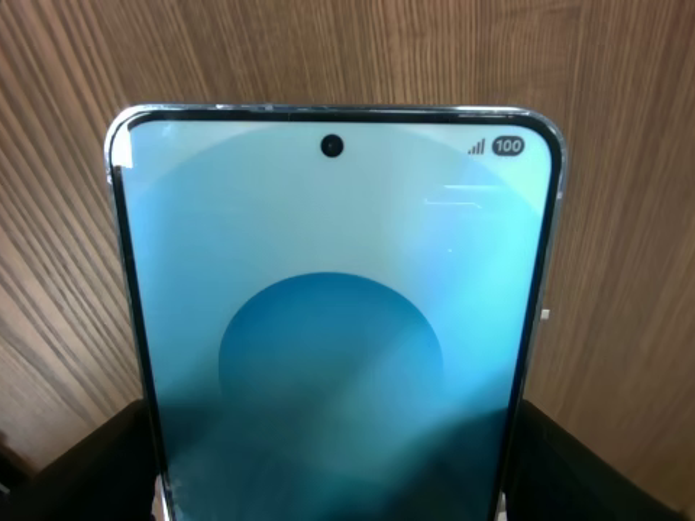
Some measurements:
From the viewpoint of this shot, is the phone at (333, 261) under 5.5 centimetres away?
A. Yes
B. No
Answer: B
From the viewpoint of this shot, is the point at (103, 369) under 61 centimetres away?
A. No
B. Yes
Answer: B
From the viewpoint of this shot, is the point at (171, 75) under 49 centimetres away?
A. Yes
B. No
Answer: A
From the viewpoint of this shot, is the point at (391, 165) under 4 centimetres away?
A. Yes
B. No
Answer: B
From the viewpoint of this shot, is the point at (265, 460) under 20 centimetres away?
A. Yes
B. No
Answer: A
